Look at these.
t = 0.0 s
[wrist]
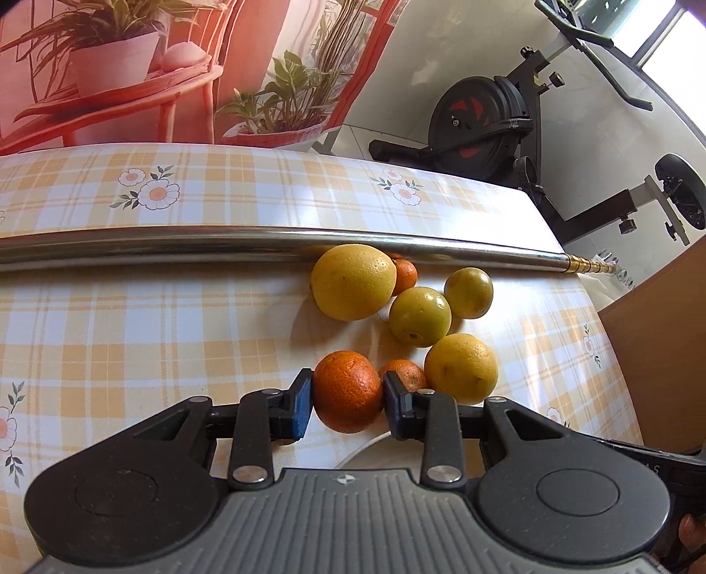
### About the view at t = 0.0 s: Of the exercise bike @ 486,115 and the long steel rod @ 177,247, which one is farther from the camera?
The exercise bike is farther.

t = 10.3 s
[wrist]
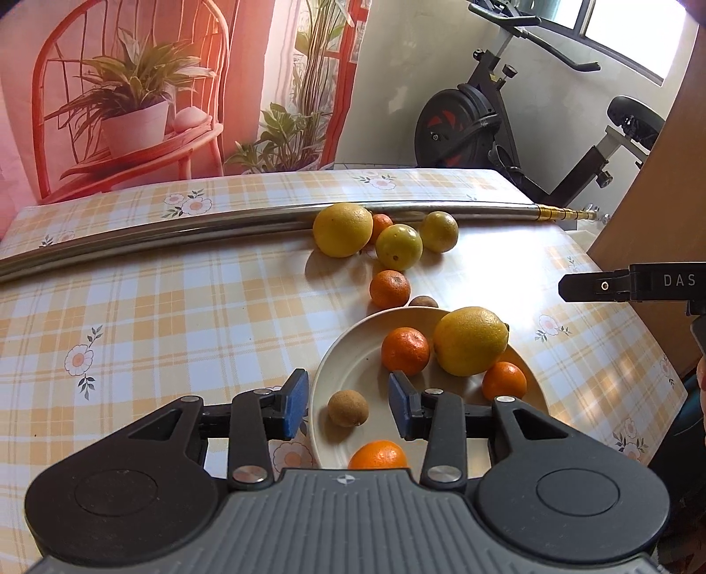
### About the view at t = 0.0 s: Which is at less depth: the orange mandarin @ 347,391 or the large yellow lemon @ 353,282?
The nearer one is the orange mandarin.

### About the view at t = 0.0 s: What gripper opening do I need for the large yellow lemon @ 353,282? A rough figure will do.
Maybe 6 cm.

